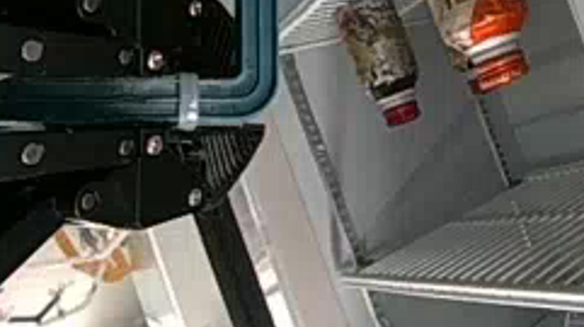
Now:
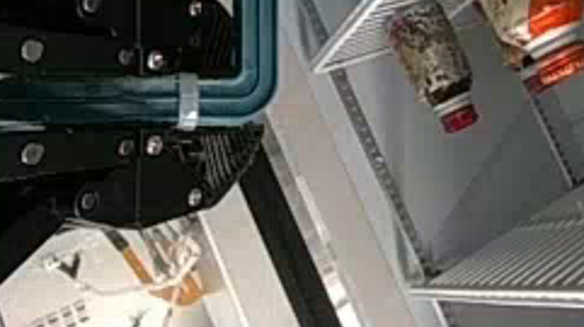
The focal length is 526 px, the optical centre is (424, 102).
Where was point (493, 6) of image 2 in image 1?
[438, 9]
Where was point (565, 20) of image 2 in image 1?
[506, 30]
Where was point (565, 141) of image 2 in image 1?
[505, 143]
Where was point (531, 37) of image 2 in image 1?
[472, 43]
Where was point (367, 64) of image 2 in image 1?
[316, 52]
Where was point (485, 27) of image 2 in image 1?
[434, 27]
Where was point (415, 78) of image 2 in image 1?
[362, 71]
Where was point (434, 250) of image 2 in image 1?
[368, 240]
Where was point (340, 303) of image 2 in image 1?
[270, 290]
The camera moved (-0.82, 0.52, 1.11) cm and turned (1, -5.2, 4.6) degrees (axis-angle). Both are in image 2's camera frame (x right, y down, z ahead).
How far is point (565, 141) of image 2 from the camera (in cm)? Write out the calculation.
Match in image 1: (505, 143)
Lens distortion: small
With the camera's turn undone = (505, 143) rotated by (-1, 5.2, -4.6) degrees = (558, 144)
Shift in x = 558 - 565 = -7 px, too small to triangulate
Estimated depth: about 81.0 cm
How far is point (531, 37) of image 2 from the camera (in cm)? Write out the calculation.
Match in image 1: (472, 43)
Lens distortion: small
With the camera's turn undone = (472, 43) rotated by (-1, 5.2, -4.6) degrees = (516, 46)
Shift in x = 516 - 531 = -15 px
Pixels from centre = 516 - 424 = 92 px
Depth = (focal length * move right - pixels from centre * move ahead) / shift = (526 * (-0.82) - 92 * 1.11) / (-15) = (-431.32 - 102.12) / (-15) = -533.44 / (-15) = 35.6 cm
